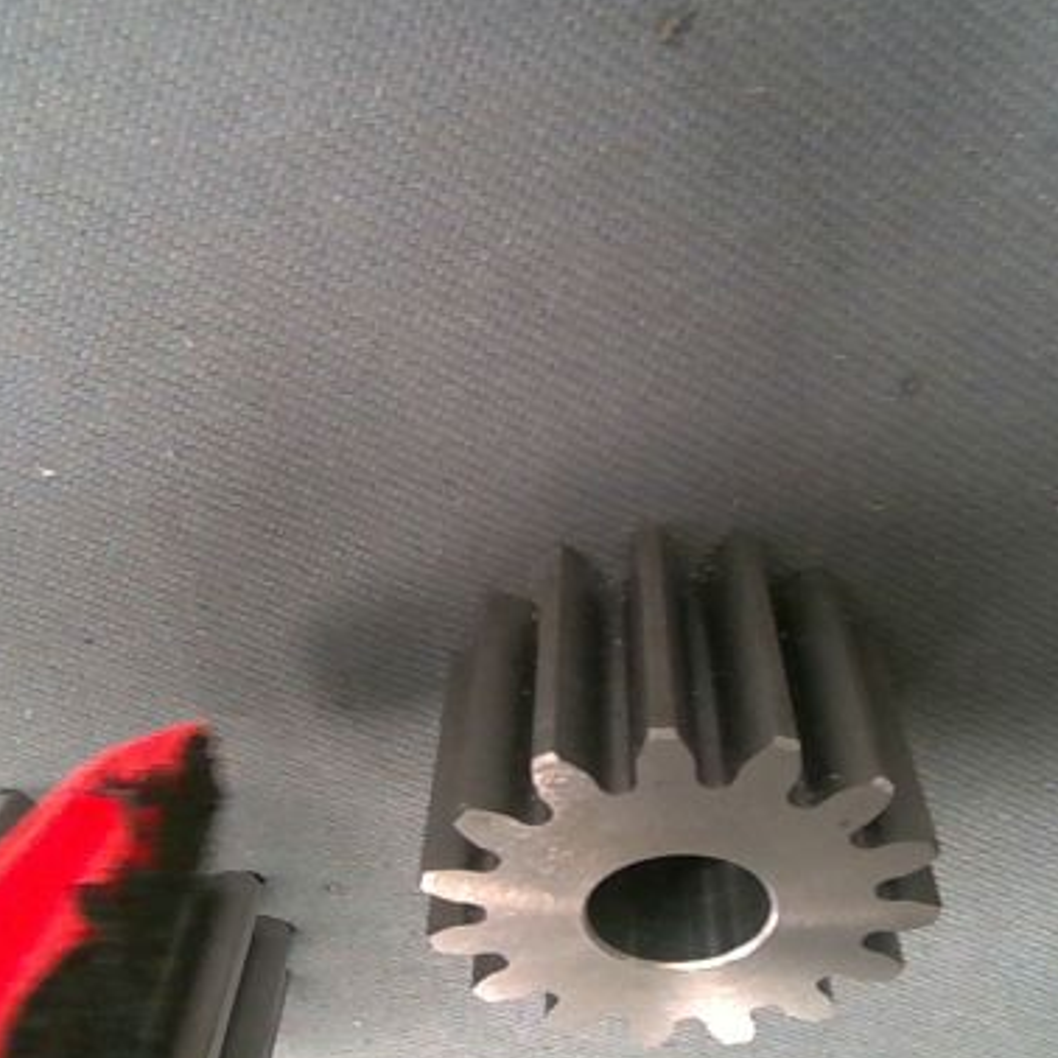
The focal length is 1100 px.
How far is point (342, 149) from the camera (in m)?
0.078
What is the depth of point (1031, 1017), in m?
0.150
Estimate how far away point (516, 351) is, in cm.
8.7
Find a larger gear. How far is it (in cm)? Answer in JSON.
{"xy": [681, 832], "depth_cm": 8.3}
